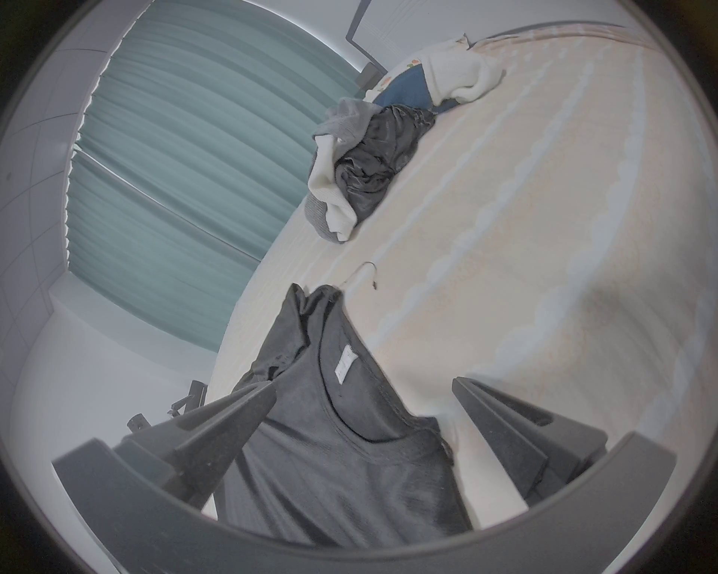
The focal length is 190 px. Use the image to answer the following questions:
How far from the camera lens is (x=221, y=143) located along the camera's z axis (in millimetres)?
1015

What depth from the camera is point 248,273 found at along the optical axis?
5.554ft

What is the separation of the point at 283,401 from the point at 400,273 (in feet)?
0.68

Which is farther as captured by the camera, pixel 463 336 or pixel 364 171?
pixel 364 171

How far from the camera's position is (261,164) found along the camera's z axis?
3.939 ft

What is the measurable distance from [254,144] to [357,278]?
1.54 m

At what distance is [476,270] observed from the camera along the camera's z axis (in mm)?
116

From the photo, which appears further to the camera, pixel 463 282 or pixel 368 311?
pixel 368 311

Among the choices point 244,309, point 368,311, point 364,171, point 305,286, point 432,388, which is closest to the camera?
point 432,388

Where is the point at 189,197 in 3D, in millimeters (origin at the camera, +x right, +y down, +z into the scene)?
(-1354, -720, 1160)

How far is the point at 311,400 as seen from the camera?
0.18 meters

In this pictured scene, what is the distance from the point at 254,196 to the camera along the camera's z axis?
4.347 ft

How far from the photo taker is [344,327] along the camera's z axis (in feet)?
0.63

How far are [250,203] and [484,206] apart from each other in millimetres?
1661

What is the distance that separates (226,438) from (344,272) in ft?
0.70

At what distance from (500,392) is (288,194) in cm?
164.6

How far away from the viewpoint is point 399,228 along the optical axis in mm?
202

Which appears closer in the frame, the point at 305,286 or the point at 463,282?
the point at 463,282

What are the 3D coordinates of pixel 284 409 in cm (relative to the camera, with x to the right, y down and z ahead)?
(-9.0, 14.9, 20.5)

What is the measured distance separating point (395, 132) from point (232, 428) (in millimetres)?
379

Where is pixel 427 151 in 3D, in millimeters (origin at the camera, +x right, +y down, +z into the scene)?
(101, -199, 239)

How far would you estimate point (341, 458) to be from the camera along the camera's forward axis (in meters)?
0.12

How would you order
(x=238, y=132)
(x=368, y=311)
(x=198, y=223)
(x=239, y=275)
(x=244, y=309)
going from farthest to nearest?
1. (x=239, y=275)
2. (x=198, y=223)
3. (x=238, y=132)
4. (x=244, y=309)
5. (x=368, y=311)
